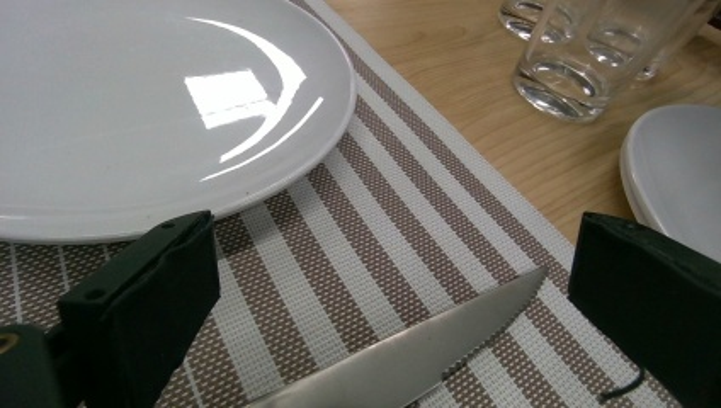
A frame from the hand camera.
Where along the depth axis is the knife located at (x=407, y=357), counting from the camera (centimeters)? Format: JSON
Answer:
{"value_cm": 12.3}
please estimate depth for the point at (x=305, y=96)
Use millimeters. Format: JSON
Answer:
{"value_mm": 194}
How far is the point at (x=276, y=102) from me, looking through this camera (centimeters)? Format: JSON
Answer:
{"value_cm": 19.2}
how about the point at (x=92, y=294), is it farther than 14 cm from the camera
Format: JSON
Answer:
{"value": false}
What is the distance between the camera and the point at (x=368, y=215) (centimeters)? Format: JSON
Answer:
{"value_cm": 16.1}
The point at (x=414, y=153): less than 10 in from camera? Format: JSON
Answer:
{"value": true}
